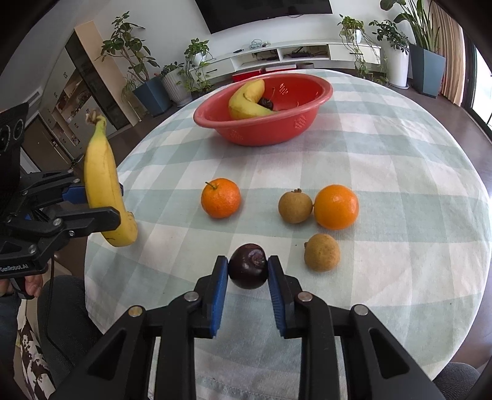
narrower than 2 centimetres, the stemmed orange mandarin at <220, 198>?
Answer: No.
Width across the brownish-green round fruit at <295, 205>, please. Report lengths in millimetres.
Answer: Somewhere near 29 millimetres.
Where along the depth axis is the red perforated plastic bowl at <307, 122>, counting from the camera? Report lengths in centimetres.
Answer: It's 20.4 centimetres away.
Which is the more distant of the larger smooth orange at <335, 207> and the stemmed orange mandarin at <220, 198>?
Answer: Probably the stemmed orange mandarin.
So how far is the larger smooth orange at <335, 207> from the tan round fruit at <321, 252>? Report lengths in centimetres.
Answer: Approximately 3.6 centimetres.
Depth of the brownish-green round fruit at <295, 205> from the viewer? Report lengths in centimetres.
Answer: Close to 14.5 centimetres.
